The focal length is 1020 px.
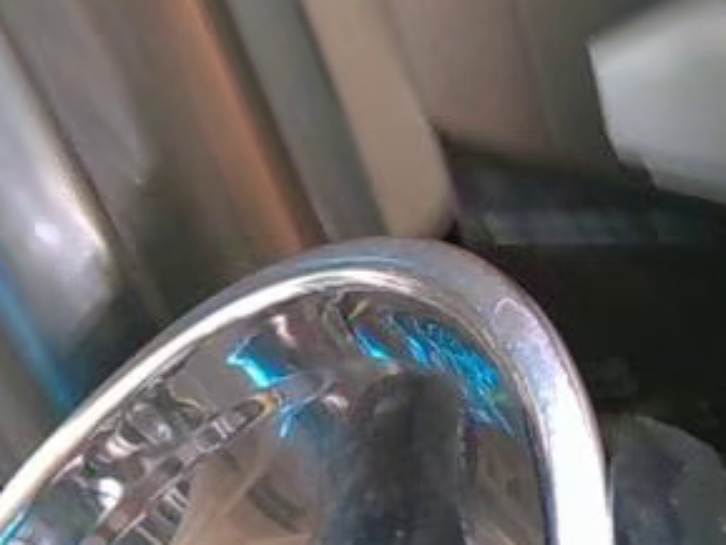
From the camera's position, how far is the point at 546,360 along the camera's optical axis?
3.79 inches

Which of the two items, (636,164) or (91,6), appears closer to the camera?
(91,6)

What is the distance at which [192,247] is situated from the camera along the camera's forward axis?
0.713 feet

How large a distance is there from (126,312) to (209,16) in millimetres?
64

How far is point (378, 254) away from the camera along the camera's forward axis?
134mm

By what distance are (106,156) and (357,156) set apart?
5.7 cm

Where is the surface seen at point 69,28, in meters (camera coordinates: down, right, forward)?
(-0.046, -0.056, 0.197)

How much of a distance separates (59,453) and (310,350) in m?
0.05

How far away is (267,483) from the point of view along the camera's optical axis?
166 millimetres

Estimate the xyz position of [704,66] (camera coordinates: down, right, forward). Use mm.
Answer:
(-87, 146, 437)

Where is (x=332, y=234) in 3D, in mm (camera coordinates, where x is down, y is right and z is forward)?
(-8, -7, 230)

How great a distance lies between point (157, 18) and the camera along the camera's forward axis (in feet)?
0.66

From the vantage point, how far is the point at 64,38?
19.7cm

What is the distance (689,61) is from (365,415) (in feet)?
1.29

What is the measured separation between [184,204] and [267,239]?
20mm

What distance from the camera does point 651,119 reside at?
477 millimetres

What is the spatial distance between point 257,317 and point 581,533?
0.09 metres

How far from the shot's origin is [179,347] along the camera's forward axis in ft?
0.55

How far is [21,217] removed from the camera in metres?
0.21
